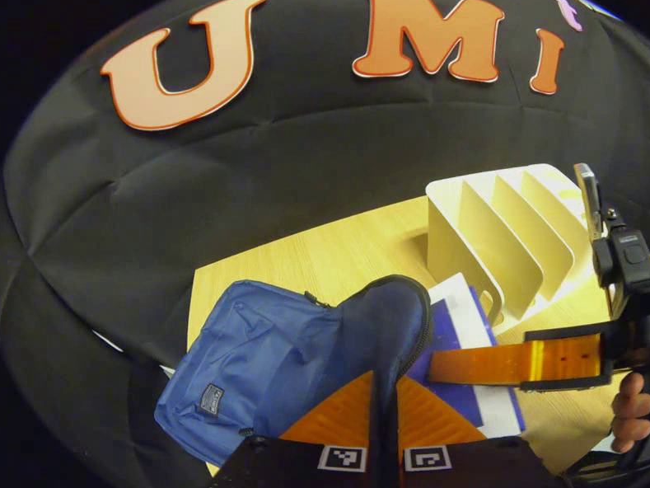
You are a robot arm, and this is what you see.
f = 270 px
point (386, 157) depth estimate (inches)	22
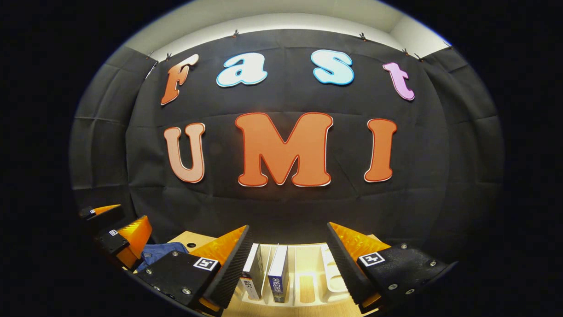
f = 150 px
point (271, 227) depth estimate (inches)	24
